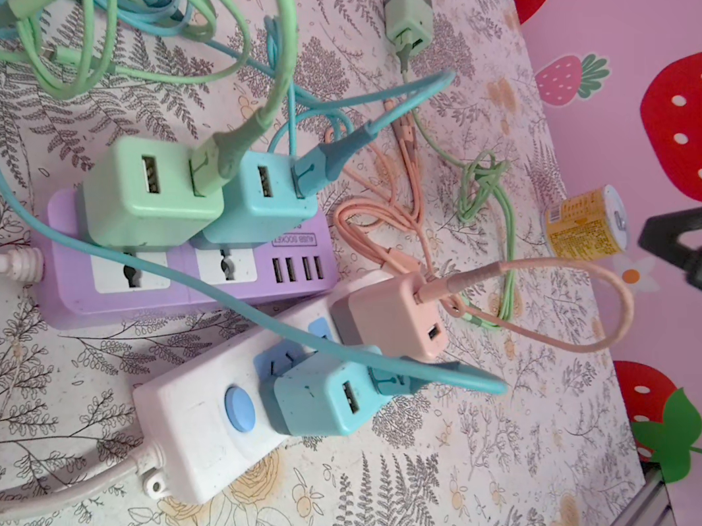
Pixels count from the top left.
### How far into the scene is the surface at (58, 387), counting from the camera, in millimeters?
158mm

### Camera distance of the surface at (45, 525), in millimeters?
142mm

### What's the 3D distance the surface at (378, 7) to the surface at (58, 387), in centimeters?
42.4cm

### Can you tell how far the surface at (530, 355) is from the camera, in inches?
20.2in

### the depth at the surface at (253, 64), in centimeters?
28.8cm

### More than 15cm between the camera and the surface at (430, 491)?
yes

